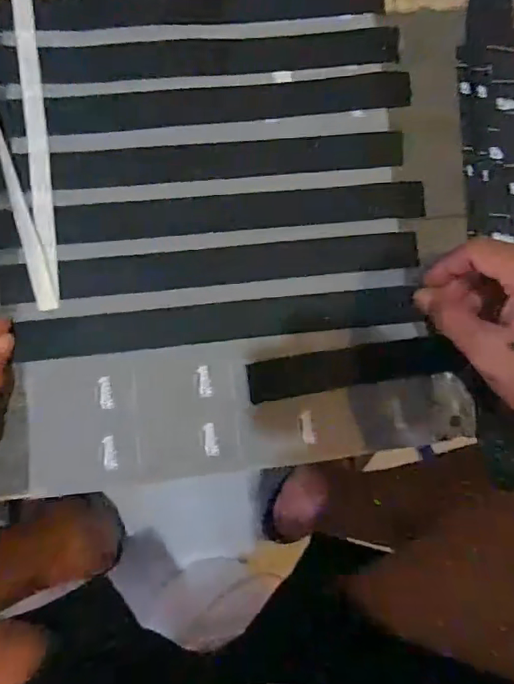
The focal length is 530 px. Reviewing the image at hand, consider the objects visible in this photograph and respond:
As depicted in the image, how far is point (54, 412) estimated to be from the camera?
329mm

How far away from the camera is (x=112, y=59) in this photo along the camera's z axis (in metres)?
0.338

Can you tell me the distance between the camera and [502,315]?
12.10 inches

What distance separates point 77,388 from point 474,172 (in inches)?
12.24

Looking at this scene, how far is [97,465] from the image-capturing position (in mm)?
330

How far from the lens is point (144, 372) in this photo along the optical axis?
0.335m

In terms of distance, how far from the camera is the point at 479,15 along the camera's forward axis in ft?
1.203

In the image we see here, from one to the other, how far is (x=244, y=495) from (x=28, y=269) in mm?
460

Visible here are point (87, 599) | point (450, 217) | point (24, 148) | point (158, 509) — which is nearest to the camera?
point (24, 148)

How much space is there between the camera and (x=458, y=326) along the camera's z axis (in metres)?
0.327

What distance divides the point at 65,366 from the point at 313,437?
0.163m

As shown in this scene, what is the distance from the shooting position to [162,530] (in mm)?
682

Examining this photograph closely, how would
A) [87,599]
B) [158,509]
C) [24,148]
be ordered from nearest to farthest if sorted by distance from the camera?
[24,148], [87,599], [158,509]

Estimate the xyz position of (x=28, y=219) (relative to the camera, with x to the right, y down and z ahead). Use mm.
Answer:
(-145, -78, 320)

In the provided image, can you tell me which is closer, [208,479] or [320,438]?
[320,438]

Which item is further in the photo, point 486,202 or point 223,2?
point 486,202

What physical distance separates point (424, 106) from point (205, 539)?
0.553 m

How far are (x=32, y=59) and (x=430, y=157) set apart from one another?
0.923 feet

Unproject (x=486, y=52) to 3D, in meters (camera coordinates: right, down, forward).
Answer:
(0.168, -0.212, 0.368)

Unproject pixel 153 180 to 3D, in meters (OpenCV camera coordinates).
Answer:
(-0.072, -0.113, 0.351)

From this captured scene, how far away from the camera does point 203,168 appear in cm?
35.8

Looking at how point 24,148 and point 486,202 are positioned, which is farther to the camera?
point 486,202

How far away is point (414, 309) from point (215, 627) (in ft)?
1.281
